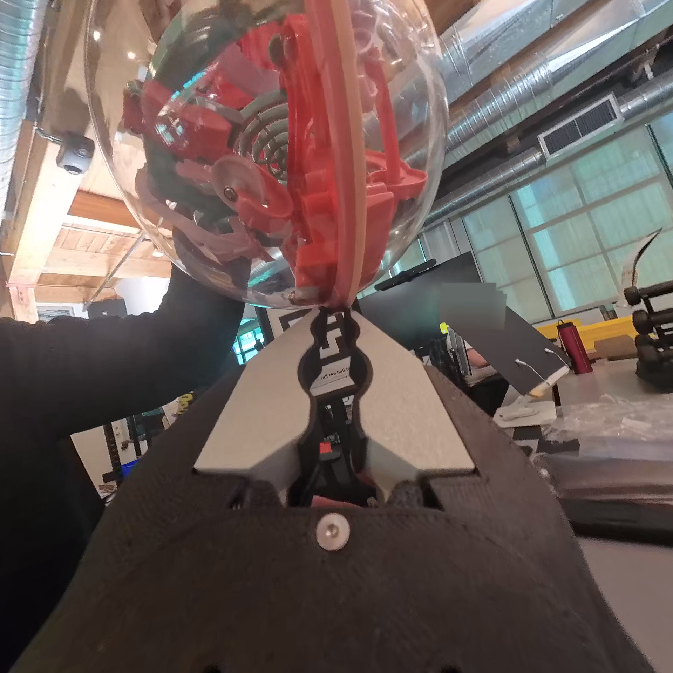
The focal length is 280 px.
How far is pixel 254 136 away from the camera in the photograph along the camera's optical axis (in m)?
0.093

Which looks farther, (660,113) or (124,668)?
(660,113)

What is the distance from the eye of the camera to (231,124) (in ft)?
0.301

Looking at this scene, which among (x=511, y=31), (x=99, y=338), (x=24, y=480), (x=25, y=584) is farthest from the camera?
(x=511, y=31)

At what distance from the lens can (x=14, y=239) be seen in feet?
8.518

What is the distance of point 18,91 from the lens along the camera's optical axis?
4.399 feet

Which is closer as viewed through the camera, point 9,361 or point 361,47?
point 361,47

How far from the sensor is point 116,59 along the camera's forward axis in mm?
93

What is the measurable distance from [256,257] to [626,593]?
48.6cm

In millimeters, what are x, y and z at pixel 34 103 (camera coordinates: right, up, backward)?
(-1835, 1416, -1714)

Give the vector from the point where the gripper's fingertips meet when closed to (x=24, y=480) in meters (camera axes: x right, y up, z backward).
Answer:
(-0.315, -0.160, -0.132)

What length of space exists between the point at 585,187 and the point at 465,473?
18.151 ft

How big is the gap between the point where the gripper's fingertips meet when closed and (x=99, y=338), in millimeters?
398

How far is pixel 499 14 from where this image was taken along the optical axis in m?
1.866

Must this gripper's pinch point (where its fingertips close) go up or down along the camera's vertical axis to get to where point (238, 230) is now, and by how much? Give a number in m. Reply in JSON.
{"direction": "up", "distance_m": 0.026}

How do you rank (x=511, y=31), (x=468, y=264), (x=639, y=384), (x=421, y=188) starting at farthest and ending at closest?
(x=468, y=264), (x=511, y=31), (x=639, y=384), (x=421, y=188)

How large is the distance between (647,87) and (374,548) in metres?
5.059

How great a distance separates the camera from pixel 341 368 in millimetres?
687

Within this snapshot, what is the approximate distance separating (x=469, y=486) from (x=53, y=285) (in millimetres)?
5912

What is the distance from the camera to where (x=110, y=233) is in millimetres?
3577

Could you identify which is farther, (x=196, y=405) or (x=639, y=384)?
(x=639, y=384)

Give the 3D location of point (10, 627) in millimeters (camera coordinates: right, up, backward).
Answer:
(-274, -245, -237)

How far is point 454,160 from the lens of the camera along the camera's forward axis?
9.785 feet

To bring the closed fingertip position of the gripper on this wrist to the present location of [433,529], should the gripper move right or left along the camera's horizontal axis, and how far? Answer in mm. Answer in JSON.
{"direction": "right", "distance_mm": 17}

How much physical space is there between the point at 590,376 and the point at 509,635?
141.4 centimetres

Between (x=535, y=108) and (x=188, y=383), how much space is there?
3.659 metres

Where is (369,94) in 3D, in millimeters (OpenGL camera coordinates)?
(10, 77, -89)
